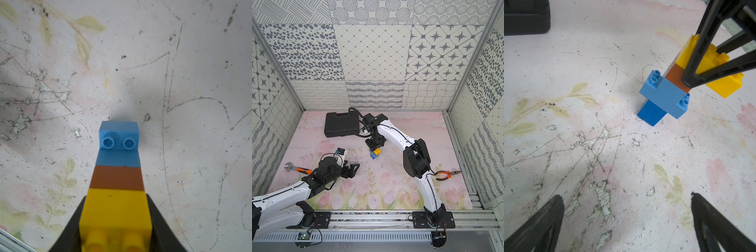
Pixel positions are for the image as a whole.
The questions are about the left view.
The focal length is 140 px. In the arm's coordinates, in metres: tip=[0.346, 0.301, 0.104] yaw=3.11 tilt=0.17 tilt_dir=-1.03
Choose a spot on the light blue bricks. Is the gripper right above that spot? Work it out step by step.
Light blue bricks: at (119, 140)
Spot straight below the gripper: (121, 143)
Error right in the image ≈ 0.001 m
Error up in the image ≈ 0.032 m
Image right, in the arm's axes = (cos(yaw), sin(yaw)) = (cos(3.11), sin(3.11)) = (-1.000, 0.032)
Image up, in the arm's axes = (-sin(yaw), cos(yaw)) = (-0.032, -1.000)
Move = error right · image right + error up · image up = 0.001 · (-1.000, 0.032) + 0.032 · (-0.032, -1.000) = (-0.002, -0.032) m
Target = tip + move = (0.346, 0.301) + (-0.002, -0.032) = (0.344, 0.269) m
Length of the move = √((-0.002)² + (-0.032)²) = 0.032 m
Lined up (within 0.02 m)? 0.032 ≥ 0.02, so no
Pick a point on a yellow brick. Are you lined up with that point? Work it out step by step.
Yellow brick: at (116, 209)
Spot straight below the gripper: (121, 143)
Error right in the image ≈ 0.002 m
Error up in the image ≈ 0.018 m, ignoring height (the point only appears below the landing spot because of the viewpoint)
Image right, in the arm's axes = (cos(yaw), sin(yaw)) = (cos(3.11), sin(3.11)) = (-1.000, 0.032)
Image up, in the arm's axes = (-sin(yaw), cos(yaw)) = (-0.032, -1.000)
Move = error right · image right + error up · image up = 0.002 · (-1.000, 0.032) + 0.018 · (-0.032, -1.000) = (-0.003, -0.018) m
Target = tip + move = (0.346, 0.301) + (-0.003, -0.018) = (0.343, 0.283) m
Length of the move = √((-0.003)² + (-0.018)²) = 0.018 m
Lined up (within 0.02 m)? 0.018 < 0.02, so yes
